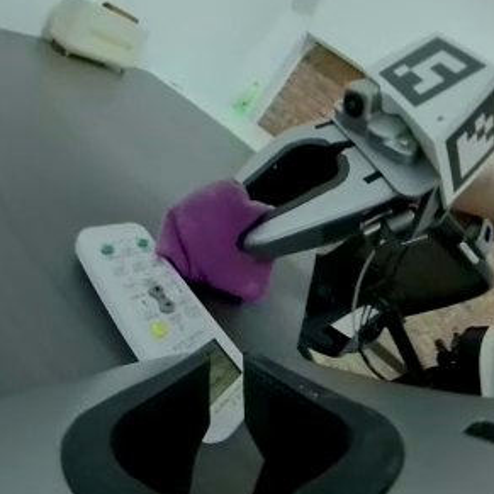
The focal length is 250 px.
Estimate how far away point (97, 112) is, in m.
0.322
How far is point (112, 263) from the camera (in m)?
0.131
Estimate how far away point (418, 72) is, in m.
0.118
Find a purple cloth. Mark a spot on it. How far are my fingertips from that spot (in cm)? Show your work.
Where the fingertips would meet: pixel (238, 347), depth ≈ 11.0 cm
Purple cloth: pixel (218, 240), depth ≈ 15.9 cm
Ahead = object depth − fingertip depth = 15.9 − 11.0 = 4.9 cm
Right of the fingertips ≈ -0.9 cm
Down from the fingertips ≈ -4.7 cm
Straight-line distance = √(ahead² + right² + down²) = √(4.9² + (-0.9)² + (-4.7)²) = 6.8 cm
